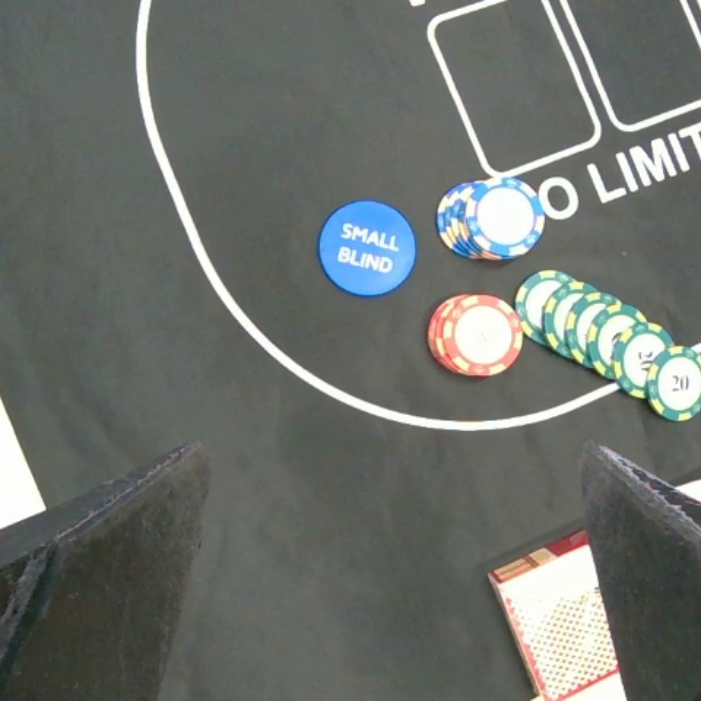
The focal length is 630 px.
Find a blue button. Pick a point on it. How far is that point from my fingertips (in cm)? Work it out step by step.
Where the fingertips would meet: at (393, 459), depth ≈ 14.8 cm
Blue button: at (367, 249), depth ≈ 31.6 cm
Ahead = object depth − fingertip depth = 31.6 − 14.8 = 16.8 cm
Right of the fingertips ≈ -2.2 cm
Down from the fingertips ≈ -7.8 cm
Distance = √(ahead² + right² + down²) = √(16.8² + (-2.2)² + (-7.8)²) = 18.7 cm
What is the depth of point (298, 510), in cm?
30.7
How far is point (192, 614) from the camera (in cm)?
29.7
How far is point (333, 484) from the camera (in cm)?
31.0
